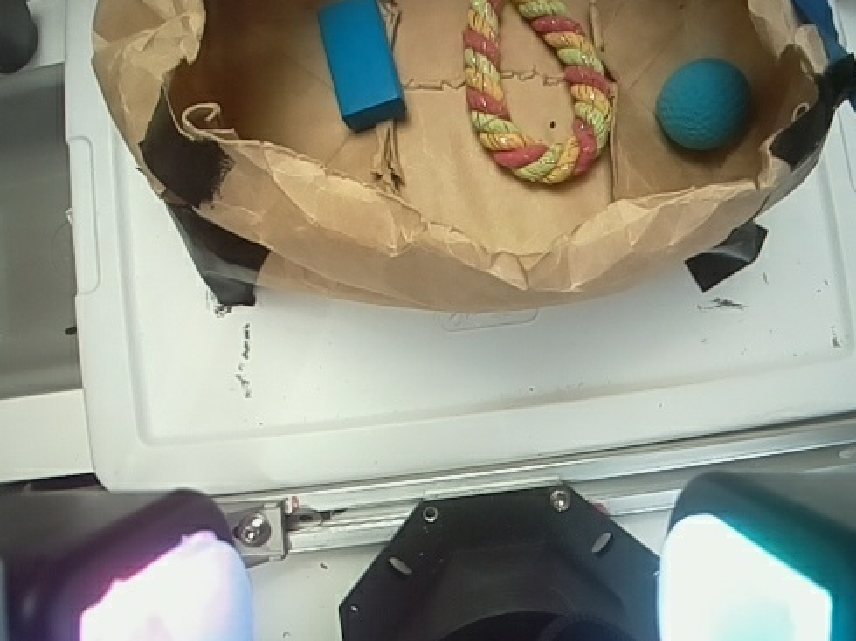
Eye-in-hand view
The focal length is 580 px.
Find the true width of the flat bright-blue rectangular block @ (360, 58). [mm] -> approx. 30 millimetres
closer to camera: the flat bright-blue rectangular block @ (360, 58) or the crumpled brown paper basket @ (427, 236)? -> the crumpled brown paper basket
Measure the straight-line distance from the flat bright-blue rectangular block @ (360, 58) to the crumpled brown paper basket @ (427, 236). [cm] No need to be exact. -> approx. 15 centimetres
